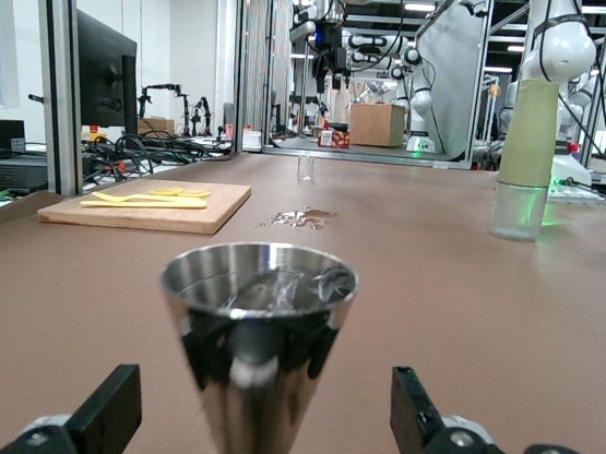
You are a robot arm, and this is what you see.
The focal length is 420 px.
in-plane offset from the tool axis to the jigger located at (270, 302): right: 0.1 in, up: 1.3 in
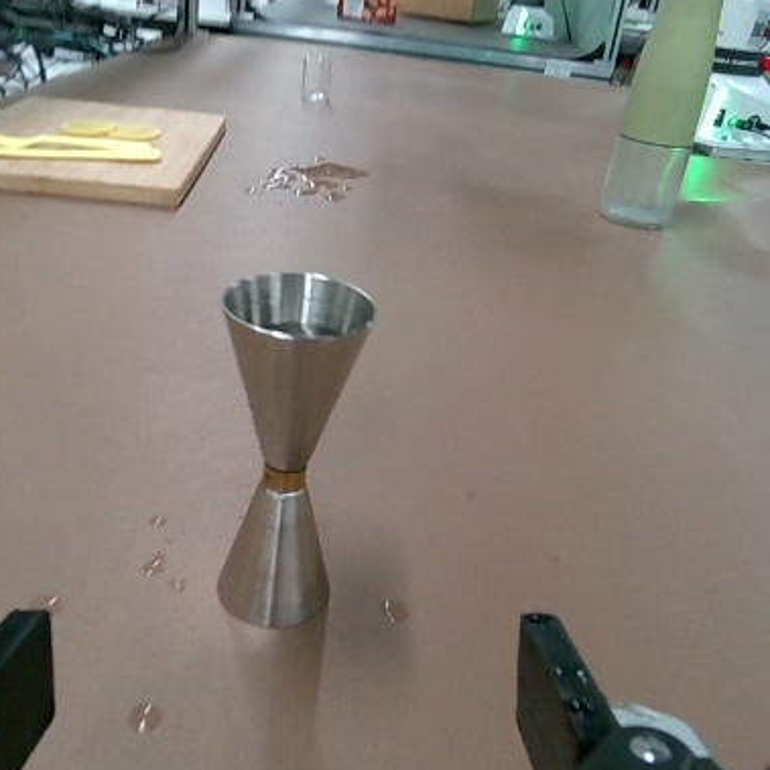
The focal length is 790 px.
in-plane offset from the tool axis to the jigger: left: 0.2 in, up: 1.4 in
